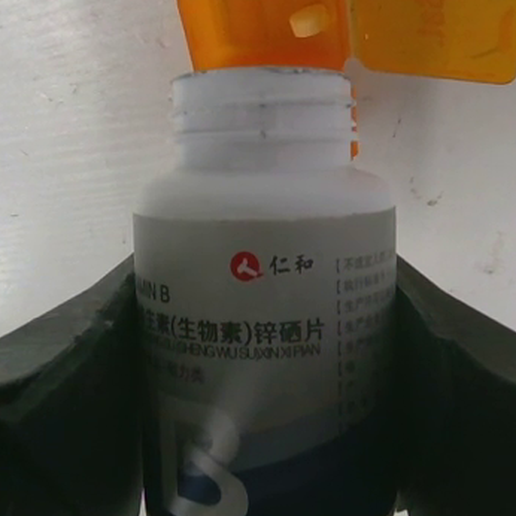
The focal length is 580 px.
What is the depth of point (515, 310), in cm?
23.1
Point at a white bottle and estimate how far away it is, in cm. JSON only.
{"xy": [264, 240], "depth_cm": 9.0}
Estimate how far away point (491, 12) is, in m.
0.120
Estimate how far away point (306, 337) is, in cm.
9.2
